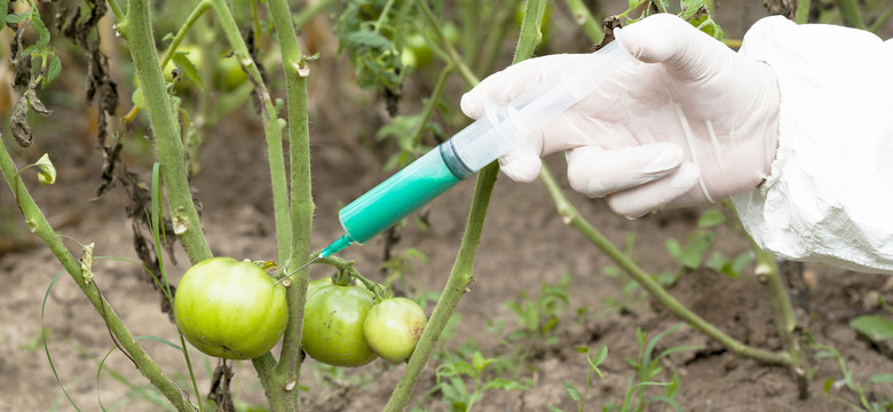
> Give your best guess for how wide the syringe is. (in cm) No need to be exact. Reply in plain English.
Just about 2 cm.
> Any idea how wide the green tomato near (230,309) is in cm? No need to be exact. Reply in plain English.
roughly 5 cm
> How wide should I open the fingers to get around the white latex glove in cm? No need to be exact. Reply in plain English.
Something like 10 cm.
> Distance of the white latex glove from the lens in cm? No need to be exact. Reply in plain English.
64 cm or so.
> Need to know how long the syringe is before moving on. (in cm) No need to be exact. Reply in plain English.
Around 18 cm, longest side.
